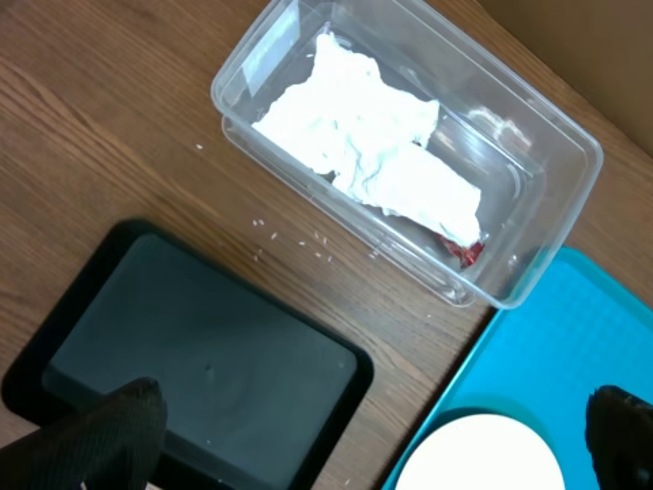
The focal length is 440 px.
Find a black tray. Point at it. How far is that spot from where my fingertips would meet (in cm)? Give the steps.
Where the fingertips would meet: at (375, 402), depth ≈ 9.5 cm
Black tray: at (157, 317), depth ≈ 41.4 cm
Forward = object depth - fingertip depth = 41.4 - 9.5 = 31.9 cm
Right of the fingertips ≈ -20.8 cm
Down from the fingertips ≈ 3.4 cm
Total distance = √(forward² + right² + down²) = √(31.9² + (-20.8)² + 3.4²) = 38.2 cm
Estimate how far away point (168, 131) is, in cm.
43.3
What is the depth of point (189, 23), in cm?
44.7
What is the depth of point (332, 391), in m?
0.441
